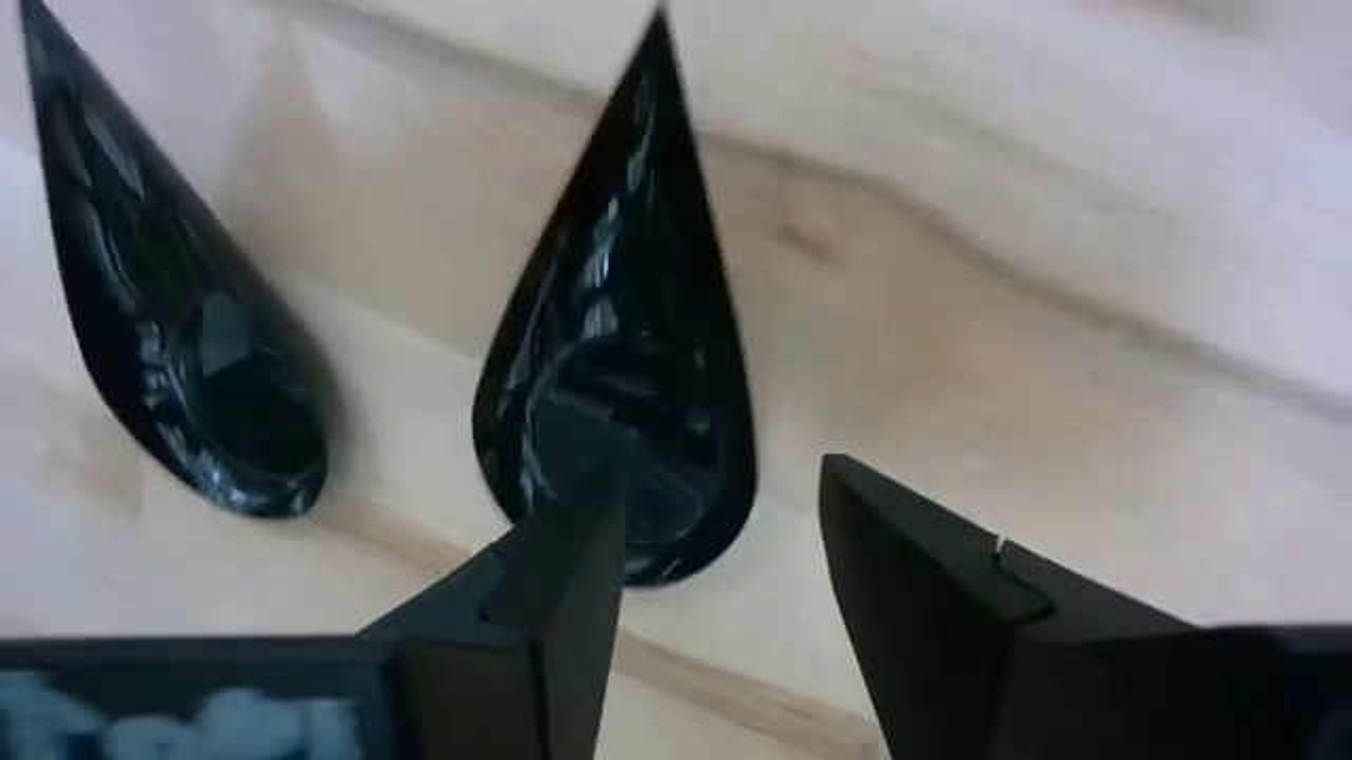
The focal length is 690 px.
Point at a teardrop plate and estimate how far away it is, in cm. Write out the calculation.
Position in the image: (620, 362)
Edges: (497, 331), (726, 280)
Span in the image = sqrt((726 - 497)**2 + (331 - 280)**2) = 235 px
Physical span ~ 3.7 cm
Depth = focal length * physical span / span in the image = 690 * 3.7 / 235 = 10.9 cm
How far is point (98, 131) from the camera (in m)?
0.105
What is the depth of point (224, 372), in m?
0.128
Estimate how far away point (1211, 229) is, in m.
0.099
